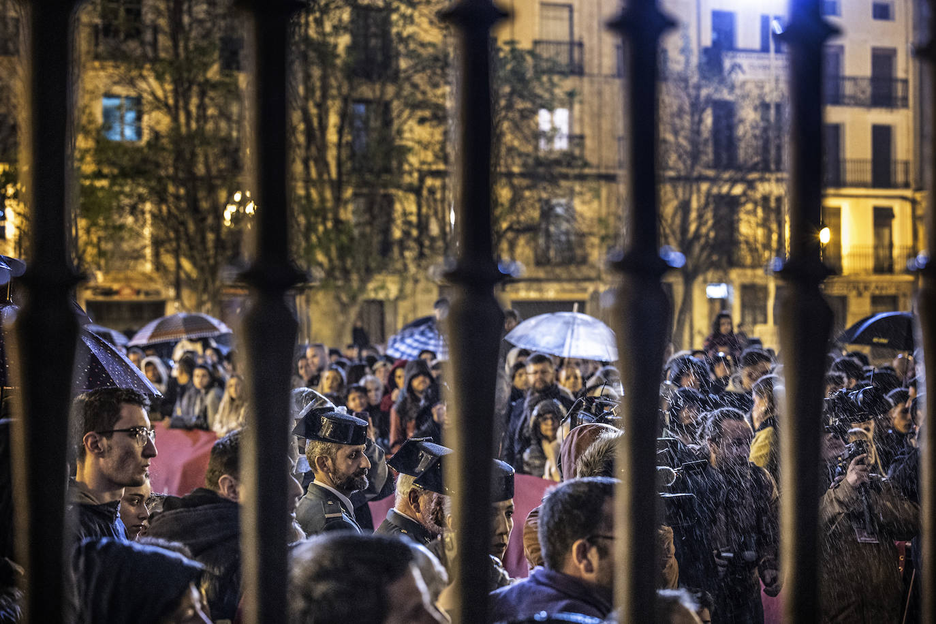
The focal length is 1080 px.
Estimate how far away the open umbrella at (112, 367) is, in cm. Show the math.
Endpoints: (74, 392), (160, 392)
Physical size ≈ 30.5 cm
Size in pixels = 160 - 74 = 86 px
Distance from the camera = focal length * physical size / size in pixels = 1080 * 30.5 / 86 = 383.0 cm
